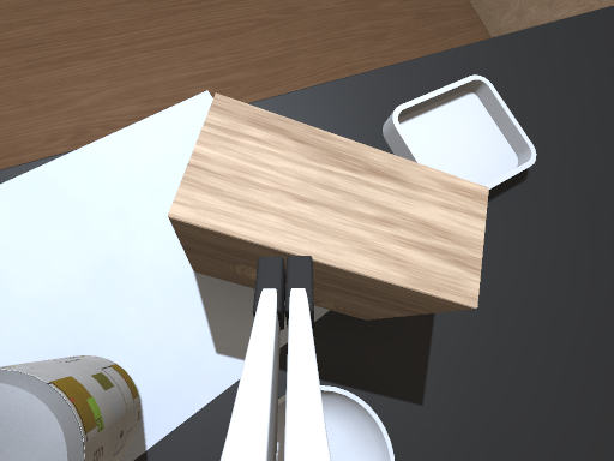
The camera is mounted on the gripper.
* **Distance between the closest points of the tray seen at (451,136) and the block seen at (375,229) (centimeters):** 6.1
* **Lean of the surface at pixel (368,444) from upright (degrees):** 44
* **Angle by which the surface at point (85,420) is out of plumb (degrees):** 0
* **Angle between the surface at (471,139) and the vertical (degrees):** 90
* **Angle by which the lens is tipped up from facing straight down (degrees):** 20
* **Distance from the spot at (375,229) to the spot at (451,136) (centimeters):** 23.0
